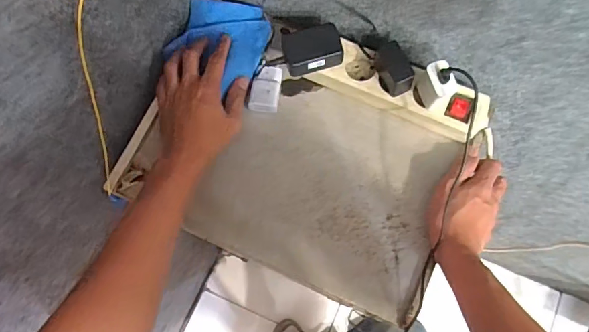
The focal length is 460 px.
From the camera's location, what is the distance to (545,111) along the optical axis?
0.556 m

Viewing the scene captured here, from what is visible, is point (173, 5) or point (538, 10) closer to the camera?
point (538, 10)

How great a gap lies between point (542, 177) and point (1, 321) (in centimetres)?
75.5

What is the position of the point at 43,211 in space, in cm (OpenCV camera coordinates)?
(-26.5, 4.8, 48.5)

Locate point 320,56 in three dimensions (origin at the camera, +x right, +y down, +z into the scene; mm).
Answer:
(30, -128, 538)

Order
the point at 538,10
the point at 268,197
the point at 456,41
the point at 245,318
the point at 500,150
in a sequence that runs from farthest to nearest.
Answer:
the point at 245,318
the point at 500,150
the point at 268,197
the point at 456,41
the point at 538,10

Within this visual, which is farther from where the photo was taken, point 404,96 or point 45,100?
point 404,96

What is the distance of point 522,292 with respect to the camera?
4.679ft

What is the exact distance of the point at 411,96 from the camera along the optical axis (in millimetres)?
542

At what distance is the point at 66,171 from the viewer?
1.636 ft

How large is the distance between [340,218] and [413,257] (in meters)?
0.096

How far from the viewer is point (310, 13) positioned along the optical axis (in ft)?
1.851

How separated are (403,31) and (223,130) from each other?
0.237m

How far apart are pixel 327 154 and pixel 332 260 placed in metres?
0.129

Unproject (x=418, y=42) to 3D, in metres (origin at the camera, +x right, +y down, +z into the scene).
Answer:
(0.144, -0.144, 0.533)

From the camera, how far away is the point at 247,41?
1.936 feet

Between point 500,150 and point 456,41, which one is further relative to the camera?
point 500,150

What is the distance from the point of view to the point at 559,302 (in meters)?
1.354

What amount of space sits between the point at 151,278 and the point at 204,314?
104.7 cm

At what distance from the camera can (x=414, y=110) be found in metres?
0.541

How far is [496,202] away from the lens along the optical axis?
52.9 centimetres

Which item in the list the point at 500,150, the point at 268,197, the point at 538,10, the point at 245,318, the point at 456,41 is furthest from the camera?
the point at 245,318

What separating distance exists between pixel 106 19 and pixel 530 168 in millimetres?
634
